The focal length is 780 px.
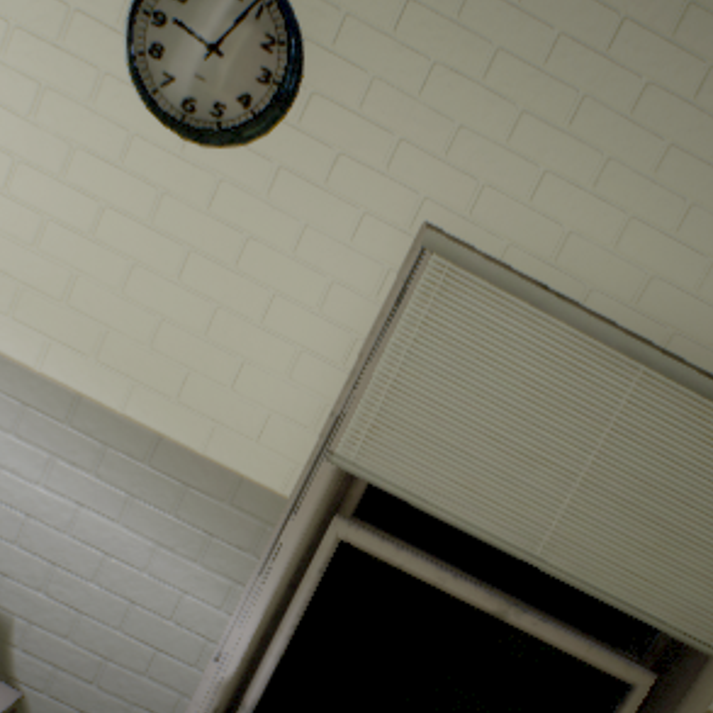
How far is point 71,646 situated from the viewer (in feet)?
7.51

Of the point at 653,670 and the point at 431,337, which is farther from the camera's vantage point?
the point at 653,670

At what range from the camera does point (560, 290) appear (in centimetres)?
211

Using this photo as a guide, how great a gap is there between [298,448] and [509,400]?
61 cm

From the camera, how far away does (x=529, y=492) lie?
207 cm

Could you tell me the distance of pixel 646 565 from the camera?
2.03m

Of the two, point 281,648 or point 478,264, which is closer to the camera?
point 478,264

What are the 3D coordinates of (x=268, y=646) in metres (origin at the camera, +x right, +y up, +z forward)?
(-0.27, -0.90, 2.31)

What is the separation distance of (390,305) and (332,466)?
18.3 inches

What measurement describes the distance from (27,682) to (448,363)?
1.59 meters

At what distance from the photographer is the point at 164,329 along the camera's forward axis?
2.24 m

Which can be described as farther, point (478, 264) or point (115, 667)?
point (115, 667)

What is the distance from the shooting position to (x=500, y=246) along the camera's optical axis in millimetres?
2132

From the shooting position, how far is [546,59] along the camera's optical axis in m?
2.12

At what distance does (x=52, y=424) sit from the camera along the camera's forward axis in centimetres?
229

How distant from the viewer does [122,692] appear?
7.46 ft

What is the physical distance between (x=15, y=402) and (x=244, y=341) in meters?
0.68

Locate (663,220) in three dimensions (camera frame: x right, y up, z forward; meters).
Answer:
(0.80, 0.34, 2.08)

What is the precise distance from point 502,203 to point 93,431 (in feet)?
4.23

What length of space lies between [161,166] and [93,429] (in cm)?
73

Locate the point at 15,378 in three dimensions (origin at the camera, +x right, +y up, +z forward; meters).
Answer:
(-0.95, -0.08, 2.30)
